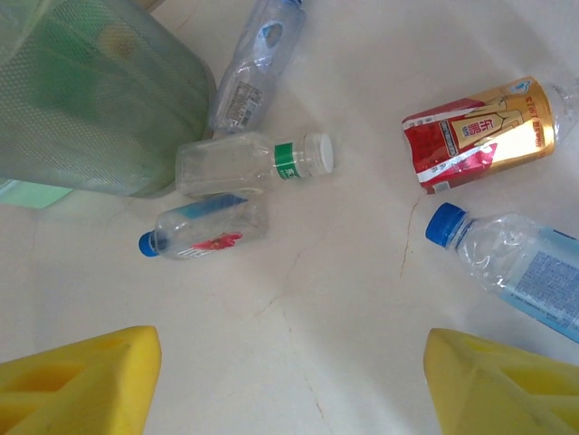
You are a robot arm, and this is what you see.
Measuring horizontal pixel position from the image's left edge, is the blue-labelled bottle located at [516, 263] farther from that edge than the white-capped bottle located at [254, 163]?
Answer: yes
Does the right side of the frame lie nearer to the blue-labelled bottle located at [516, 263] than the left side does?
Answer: yes
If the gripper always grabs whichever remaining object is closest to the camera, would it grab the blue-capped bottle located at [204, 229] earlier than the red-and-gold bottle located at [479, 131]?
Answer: no
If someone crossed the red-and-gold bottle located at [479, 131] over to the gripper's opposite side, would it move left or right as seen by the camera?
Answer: left
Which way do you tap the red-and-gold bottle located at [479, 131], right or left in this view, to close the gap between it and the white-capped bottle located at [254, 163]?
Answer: left
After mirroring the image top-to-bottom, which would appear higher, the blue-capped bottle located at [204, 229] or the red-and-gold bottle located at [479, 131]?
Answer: the blue-capped bottle
